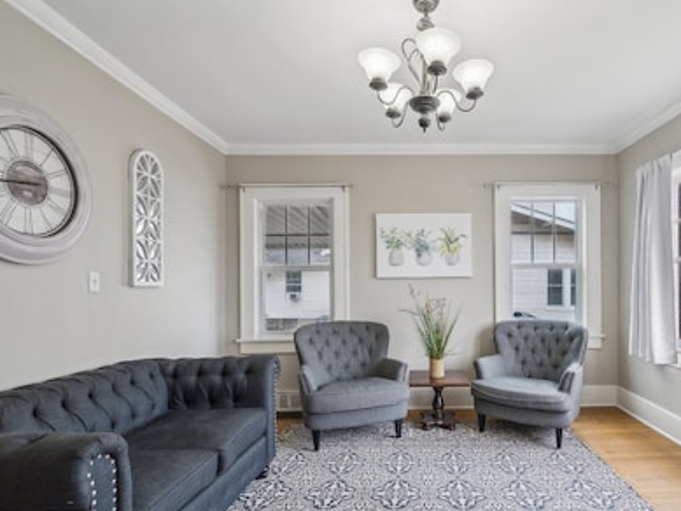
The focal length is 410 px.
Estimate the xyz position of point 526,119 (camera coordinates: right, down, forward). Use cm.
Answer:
(160, -114, 328)

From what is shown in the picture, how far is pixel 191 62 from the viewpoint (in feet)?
9.45

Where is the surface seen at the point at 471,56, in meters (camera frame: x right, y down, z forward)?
(0.82, -1.19, 2.43)

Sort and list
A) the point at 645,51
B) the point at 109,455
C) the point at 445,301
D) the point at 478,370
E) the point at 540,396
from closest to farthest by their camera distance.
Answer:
1. the point at 109,455
2. the point at 645,51
3. the point at 540,396
4. the point at 478,370
5. the point at 445,301

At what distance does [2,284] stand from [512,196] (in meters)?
3.68

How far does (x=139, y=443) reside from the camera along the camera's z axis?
7.43ft

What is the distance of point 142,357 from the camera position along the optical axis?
123 inches

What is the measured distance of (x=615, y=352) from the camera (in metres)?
3.55

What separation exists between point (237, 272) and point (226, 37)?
2.28 m

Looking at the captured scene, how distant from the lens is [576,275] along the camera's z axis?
146 inches

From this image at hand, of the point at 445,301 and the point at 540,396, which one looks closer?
the point at 540,396

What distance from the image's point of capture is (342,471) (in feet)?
8.84

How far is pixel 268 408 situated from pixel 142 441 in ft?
2.47

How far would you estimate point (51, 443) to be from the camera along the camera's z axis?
146 centimetres

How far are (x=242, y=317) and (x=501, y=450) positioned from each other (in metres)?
2.68

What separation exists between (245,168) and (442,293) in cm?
230

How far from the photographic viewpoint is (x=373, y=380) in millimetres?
3326

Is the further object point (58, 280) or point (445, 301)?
point (445, 301)

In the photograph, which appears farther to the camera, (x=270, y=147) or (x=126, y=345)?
(x=270, y=147)

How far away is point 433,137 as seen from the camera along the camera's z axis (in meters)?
3.78

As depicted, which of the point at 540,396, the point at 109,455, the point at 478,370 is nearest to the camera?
the point at 109,455

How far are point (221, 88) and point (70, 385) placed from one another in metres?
2.10

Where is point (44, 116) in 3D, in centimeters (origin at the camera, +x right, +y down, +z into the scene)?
(-140, -67, 244)
